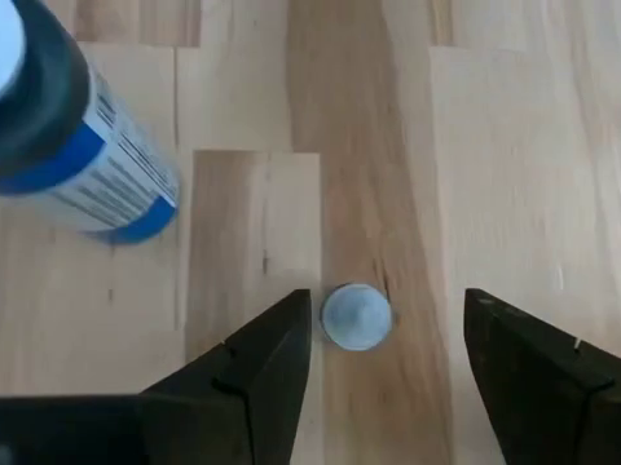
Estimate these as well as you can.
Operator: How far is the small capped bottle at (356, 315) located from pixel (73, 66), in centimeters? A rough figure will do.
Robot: 10
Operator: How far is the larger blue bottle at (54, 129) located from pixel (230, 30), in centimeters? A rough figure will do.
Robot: 10
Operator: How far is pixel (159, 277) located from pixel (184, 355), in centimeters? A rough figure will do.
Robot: 3
